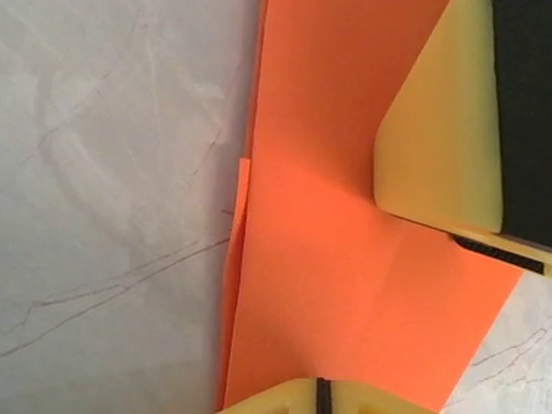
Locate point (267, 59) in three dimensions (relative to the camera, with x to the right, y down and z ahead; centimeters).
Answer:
(-0.1, -2.7, 10.4)

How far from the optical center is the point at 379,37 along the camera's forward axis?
4.58 inches

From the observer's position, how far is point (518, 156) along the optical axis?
0.210 ft

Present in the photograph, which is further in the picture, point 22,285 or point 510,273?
point 510,273

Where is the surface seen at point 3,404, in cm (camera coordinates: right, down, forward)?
(-3.5, 2.6, 7.8)

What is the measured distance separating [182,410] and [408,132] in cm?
5.5

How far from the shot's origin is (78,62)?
0.284 ft

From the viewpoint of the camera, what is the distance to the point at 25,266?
80mm

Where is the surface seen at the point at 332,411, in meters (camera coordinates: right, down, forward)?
(0.008, 0.028, 0.078)

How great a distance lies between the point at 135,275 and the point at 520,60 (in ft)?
0.201

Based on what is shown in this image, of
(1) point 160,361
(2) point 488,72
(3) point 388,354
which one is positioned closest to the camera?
(2) point 488,72

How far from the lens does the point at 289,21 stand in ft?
0.351

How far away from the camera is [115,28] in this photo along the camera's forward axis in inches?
3.55

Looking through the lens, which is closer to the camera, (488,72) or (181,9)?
(488,72)

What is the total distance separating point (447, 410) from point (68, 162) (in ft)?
0.303

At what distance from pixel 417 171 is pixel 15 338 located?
0.060m

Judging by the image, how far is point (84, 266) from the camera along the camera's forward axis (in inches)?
3.33

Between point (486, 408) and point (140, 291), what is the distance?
88 millimetres

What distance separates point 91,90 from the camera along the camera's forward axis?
0.087 metres

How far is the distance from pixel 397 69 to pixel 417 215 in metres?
0.045

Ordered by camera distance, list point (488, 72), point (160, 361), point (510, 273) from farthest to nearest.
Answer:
point (510, 273), point (160, 361), point (488, 72)

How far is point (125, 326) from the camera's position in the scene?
8.7 centimetres

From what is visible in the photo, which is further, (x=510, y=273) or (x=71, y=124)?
(x=510, y=273)
